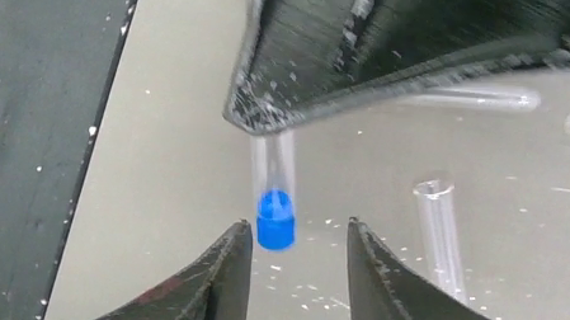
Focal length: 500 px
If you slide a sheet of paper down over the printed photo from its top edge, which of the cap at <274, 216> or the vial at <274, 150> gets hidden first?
the vial

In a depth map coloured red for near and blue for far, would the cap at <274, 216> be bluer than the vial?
no

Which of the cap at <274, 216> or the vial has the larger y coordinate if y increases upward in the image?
the vial

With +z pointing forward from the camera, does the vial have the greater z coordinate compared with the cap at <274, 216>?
yes

